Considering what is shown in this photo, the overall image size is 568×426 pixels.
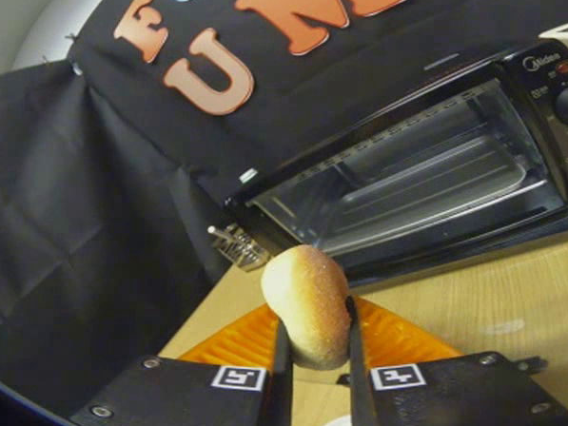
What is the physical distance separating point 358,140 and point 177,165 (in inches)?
38.86

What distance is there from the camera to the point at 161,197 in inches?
41.29

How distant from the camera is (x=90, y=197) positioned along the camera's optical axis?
0.867 m

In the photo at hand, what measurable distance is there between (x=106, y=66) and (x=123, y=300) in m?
0.937

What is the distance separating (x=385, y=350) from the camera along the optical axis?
3.85 inches

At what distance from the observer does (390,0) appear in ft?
1.657

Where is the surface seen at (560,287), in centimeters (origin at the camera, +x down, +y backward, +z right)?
(7.2, -15.9, 20.5)

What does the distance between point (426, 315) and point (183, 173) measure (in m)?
1.023

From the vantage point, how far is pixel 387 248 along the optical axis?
320 millimetres

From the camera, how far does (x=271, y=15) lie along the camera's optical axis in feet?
2.079

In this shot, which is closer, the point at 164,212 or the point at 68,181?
the point at 68,181

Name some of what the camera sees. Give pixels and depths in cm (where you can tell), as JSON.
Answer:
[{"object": "wire rack", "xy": [436, 184]}, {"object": "bread roll", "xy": [307, 304], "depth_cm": 12.0}]

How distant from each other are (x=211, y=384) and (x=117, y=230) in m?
0.981

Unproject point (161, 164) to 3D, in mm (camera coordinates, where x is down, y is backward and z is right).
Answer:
(-192, -1065, -453)

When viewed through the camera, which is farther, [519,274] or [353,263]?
[353,263]

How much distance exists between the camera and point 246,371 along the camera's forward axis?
84 mm

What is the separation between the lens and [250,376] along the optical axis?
8.2cm

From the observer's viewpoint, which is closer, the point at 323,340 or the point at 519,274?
the point at 323,340
